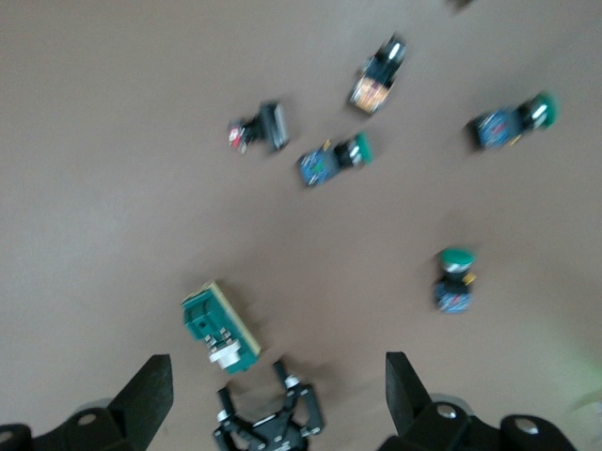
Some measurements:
### Compared with point (181,216), is point (259,385) closer to the camera? Answer yes or no.
no

### I need to know which of point (485,114) and point (550,321) is farther from the camera. Tell me briefly.
From the camera's viewpoint, the farther of point (485,114) and point (550,321) is point (550,321).

### Estimate the camera's range to point (511,215). Tell me briefly.
In camera coordinates, point (511,215) has a depth of 445 millimeters.

### Is point (327,246) further away from the camera than point (391,62)? Answer yes or no.
yes

### What is the true 3D distance from point (550,321) to point (181,216)? Tell me briefly.
Measured in 3D, the distance from point (550,321) to point (181,216) is 507 millimeters.

